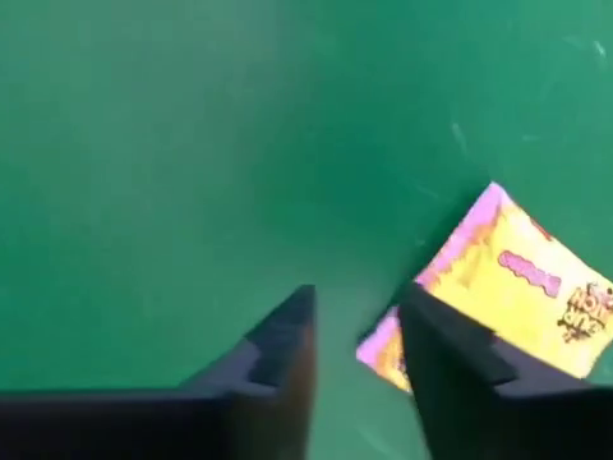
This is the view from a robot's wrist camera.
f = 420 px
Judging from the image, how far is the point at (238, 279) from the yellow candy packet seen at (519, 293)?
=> ~0.101 meters.
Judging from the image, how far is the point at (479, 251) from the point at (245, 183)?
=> ~0.085 meters.
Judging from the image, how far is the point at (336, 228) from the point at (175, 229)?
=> ~0.057 meters.
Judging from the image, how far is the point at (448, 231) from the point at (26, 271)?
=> ~0.154 meters.
